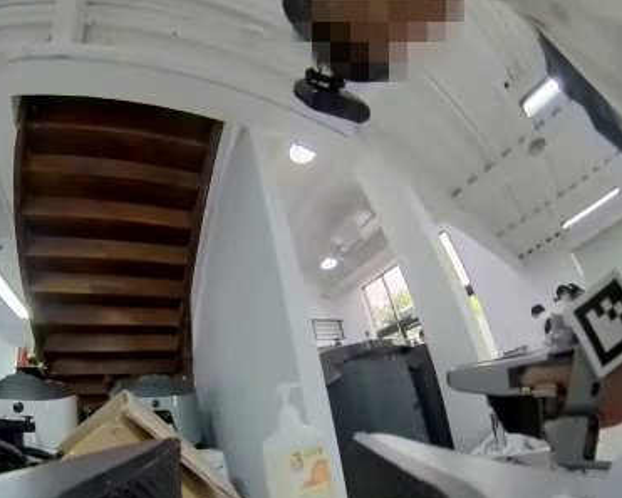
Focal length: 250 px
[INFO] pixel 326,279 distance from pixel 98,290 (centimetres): 491.3
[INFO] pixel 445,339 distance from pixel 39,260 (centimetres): 248.6
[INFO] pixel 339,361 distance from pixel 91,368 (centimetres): 201.7
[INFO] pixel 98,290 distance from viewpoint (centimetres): 136.0
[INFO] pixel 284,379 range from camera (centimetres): 77.8
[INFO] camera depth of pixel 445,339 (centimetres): 119.8
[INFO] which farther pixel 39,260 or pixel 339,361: pixel 39,260
